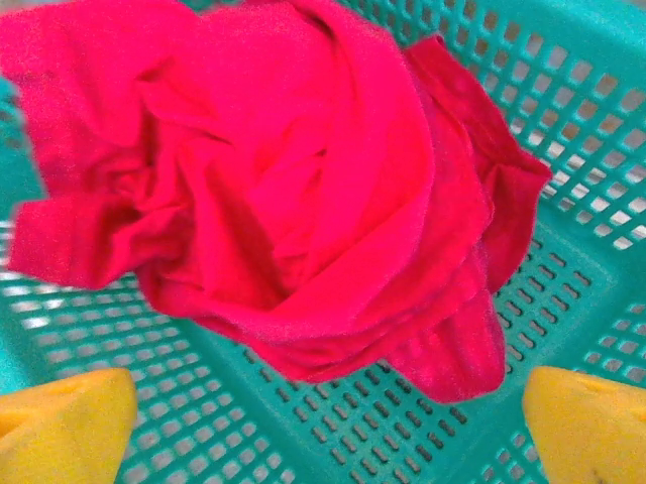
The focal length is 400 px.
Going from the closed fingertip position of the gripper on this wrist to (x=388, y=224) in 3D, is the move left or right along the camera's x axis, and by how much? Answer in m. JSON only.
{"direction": "right", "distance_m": 0.021}

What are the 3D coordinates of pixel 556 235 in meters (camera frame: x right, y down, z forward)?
(0.127, -0.002, 0.216)

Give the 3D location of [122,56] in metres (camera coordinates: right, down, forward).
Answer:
(-0.111, -0.099, 0.212)

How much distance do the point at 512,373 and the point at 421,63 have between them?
16.7 centimetres

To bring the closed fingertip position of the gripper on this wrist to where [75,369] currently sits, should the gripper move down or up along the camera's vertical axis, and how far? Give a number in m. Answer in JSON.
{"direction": "down", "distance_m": 0.023}

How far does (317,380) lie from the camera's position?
175 millimetres

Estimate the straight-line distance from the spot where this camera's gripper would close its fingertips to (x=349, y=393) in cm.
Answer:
14.0

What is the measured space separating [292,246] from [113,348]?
11.5 cm

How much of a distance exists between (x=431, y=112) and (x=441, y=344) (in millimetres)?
104

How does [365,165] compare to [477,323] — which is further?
[477,323]

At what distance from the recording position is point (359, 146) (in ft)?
0.478

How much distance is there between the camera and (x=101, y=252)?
0.207 metres

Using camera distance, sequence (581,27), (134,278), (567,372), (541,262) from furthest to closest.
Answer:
(134,278) > (541,262) > (581,27) > (567,372)

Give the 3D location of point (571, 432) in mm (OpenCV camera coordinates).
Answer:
(48, 38, 76)

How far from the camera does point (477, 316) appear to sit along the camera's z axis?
16.9 centimetres

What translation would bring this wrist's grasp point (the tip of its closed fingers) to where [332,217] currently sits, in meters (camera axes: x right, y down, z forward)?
(0.002, -0.043, 0.054)

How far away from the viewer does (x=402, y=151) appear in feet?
0.479

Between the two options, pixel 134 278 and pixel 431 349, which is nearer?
pixel 431 349

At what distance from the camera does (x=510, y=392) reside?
0.678ft

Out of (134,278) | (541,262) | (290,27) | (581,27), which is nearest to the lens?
(581,27)

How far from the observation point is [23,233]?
188mm

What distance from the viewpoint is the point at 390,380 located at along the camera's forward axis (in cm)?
22.0

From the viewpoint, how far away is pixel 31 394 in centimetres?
7.7

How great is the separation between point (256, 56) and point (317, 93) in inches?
1.17

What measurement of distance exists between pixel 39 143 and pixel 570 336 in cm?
31.3

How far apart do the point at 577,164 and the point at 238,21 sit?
0.545 ft
